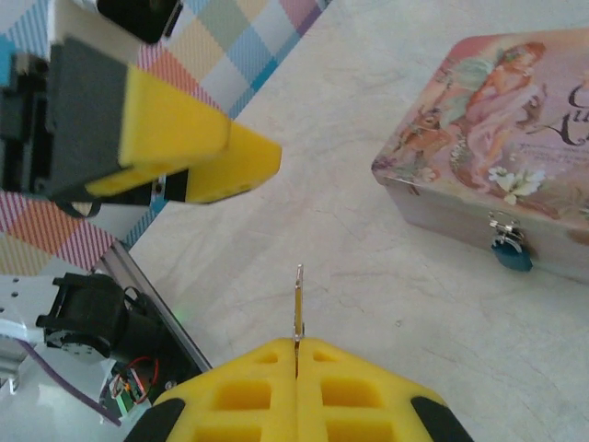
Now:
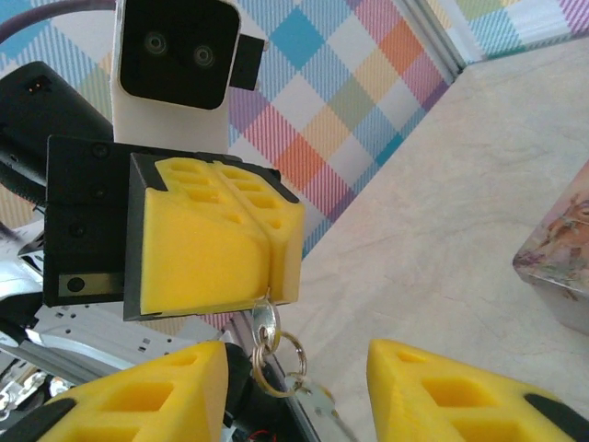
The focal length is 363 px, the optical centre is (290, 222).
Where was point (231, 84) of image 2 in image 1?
moved
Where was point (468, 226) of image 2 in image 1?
[337, 145]
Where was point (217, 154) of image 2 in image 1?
moved
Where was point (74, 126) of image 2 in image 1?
moved
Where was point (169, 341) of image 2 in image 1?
[16, 280]
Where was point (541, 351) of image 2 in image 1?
[391, 246]
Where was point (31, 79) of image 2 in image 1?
moved
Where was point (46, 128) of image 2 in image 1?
moved
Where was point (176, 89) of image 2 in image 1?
moved
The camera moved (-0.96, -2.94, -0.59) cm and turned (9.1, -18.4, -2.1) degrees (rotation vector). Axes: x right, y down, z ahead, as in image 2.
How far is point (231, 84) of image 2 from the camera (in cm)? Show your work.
Match in image 1: it moved, so can't triangulate
Estimated depth ≈ 15.9 cm
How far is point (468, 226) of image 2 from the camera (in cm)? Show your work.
Match in image 1: (337, 145)
Lens distortion: small
Corrected for the turn = (337, 145) rotated by (-9.1, 18.4, 2.1) degrees = (465, 204)
Shift in y = 204 − 226 = -22 px
Pixels from centre = 204 − 222 = -18 px
Depth = (focal length × move down − pixels from centre × move ahead) / shift = (363 × (-2.94) − (-18) × (-0.59)) / (-22) = (-1067.22 − 10.62) / (-22) = -1077.84 / (-22) = 49.0 cm
